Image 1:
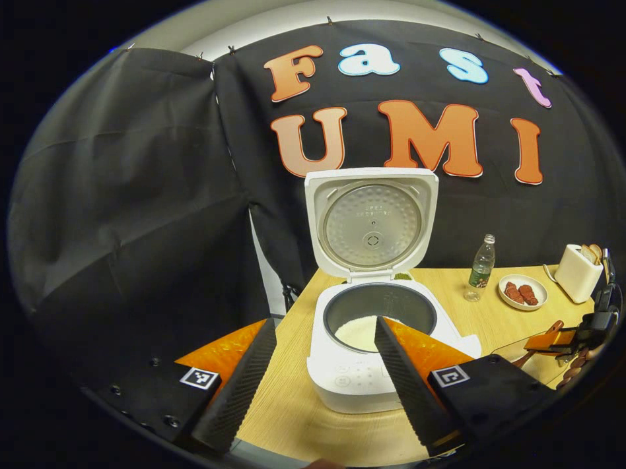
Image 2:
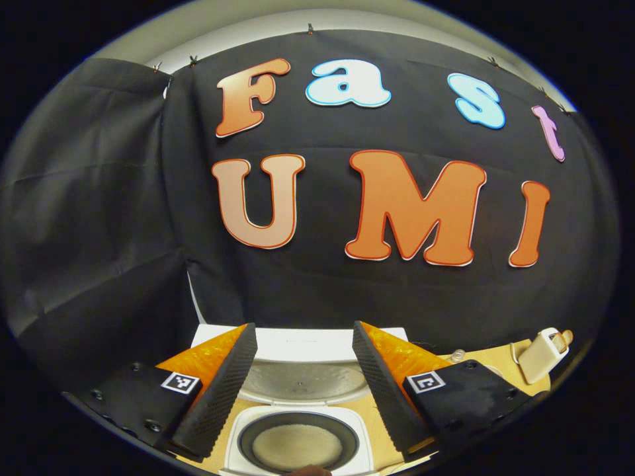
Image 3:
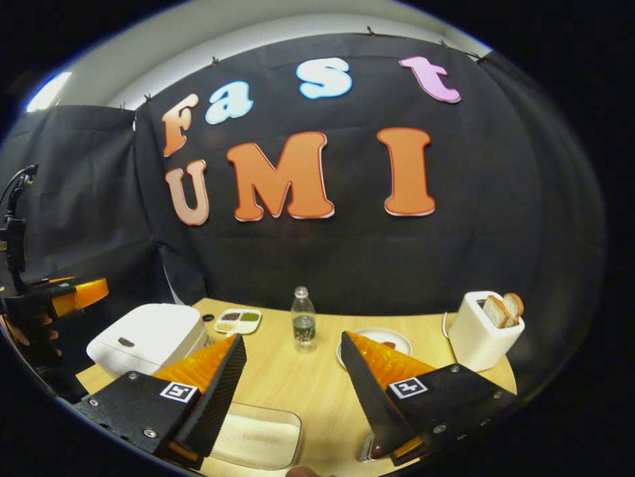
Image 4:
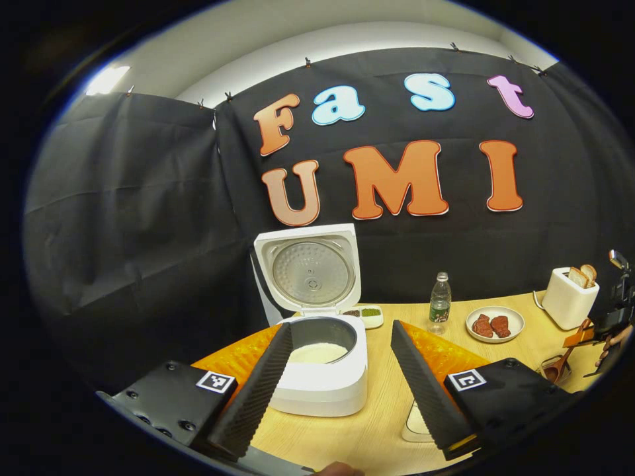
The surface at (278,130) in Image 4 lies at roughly 89.4 centimeters from the camera.
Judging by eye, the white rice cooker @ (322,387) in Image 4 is 25.2 centimeters from the camera.
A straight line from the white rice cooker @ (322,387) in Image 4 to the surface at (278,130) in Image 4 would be 108.5 centimeters long.
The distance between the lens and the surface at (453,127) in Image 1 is 50.2 centimeters.
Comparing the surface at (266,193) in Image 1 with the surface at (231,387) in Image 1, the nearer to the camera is the surface at (231,387) in Image 1.
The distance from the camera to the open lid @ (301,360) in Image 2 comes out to 15.9 centimeters.
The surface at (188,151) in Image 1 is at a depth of 66.3 centimeters.
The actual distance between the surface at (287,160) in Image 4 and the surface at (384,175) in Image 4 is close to 45.8 centimeters.
